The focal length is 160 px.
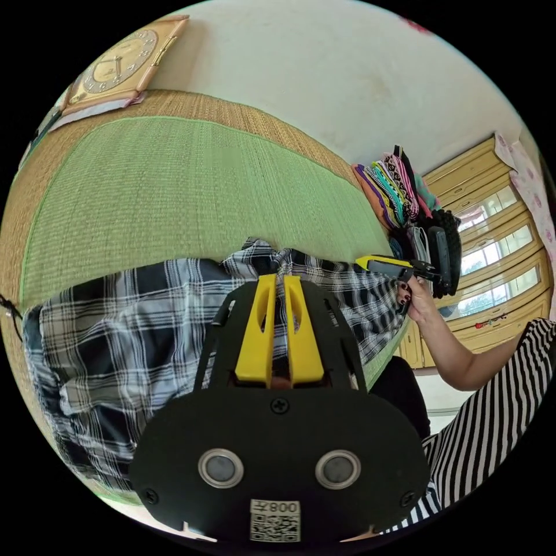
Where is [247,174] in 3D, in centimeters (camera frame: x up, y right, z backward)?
(23.0, -6.8, -29.1)

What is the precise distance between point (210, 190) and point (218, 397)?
289 millimetres

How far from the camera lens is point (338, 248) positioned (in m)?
0.383

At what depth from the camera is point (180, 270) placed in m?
0.173

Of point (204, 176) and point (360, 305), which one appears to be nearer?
point (204, 176)

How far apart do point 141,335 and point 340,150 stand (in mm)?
1098

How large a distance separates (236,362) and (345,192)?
68.8 cm

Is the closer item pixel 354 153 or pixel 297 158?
pixel 297 158

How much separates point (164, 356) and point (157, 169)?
0.941 ft

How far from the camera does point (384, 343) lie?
0.364m

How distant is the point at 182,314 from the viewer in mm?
156

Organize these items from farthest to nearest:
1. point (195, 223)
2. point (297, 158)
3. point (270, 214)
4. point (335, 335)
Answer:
1. point (297, 158)
2. point (270, 214)
3. point (195, 223)
4. point (335, 335)

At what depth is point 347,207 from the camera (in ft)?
1.656

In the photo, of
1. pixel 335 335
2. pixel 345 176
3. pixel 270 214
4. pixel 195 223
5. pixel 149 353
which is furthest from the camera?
pixel 345 176

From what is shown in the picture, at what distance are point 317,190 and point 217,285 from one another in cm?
40.9

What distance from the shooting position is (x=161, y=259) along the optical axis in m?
0.170

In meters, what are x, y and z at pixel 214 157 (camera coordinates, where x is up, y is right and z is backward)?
(0.258, -0.134, -0.255)

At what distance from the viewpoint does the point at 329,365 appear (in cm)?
6.5

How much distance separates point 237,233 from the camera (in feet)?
0.791

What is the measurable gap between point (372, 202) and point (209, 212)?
82.8 centimetres

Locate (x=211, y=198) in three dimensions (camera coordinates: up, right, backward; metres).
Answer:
(0.139, -0.112, -0.231)

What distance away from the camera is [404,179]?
22.97 inches

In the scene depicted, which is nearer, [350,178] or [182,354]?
[182,354]
